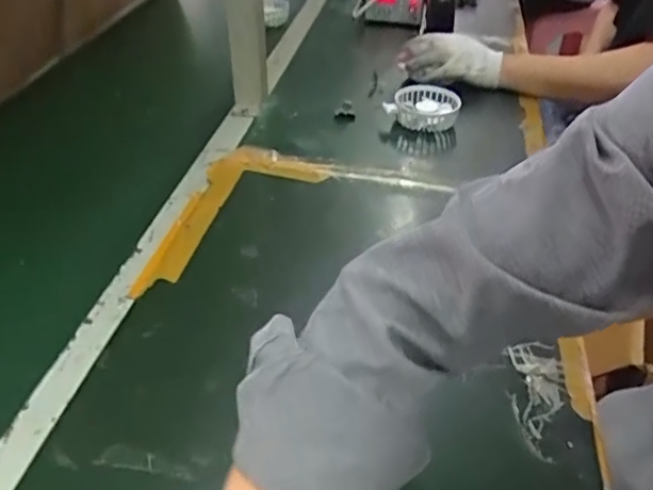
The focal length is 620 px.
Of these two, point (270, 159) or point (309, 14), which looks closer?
point (270, 159)

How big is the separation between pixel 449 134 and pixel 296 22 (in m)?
0.512

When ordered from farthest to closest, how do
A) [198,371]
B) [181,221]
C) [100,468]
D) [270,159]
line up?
[270,159]
[181,221]
[198,371]
[100,468]

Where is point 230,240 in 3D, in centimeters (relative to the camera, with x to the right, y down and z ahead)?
(-9.8, -0.5, 62.9)

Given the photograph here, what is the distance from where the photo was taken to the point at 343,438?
1.030 feet

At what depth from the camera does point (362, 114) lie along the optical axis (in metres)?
0.865

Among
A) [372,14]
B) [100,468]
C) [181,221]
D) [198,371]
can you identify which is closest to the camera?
[100,468]

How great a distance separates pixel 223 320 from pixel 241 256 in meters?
0.093

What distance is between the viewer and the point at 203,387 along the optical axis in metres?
0.477

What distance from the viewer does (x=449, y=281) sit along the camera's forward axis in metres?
0.330

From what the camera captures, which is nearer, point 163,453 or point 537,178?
point 537,178

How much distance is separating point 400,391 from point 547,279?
0.096 metres

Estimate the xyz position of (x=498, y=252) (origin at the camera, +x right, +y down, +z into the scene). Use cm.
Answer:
(9.0, 0.4, 32.4)

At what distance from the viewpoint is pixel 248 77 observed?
1007 mm

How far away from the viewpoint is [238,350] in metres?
0.504

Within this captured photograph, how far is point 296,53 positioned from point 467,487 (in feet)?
2.770

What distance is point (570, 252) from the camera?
31.3 cm

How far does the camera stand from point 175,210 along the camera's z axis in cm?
67.7

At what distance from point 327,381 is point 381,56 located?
3.026ft

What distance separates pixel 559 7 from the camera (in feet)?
7.358

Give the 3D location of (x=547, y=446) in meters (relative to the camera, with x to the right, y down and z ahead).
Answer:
(0.163, 0.150, 0.456)

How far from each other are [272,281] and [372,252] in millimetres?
231

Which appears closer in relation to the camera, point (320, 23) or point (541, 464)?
point (541, 464)
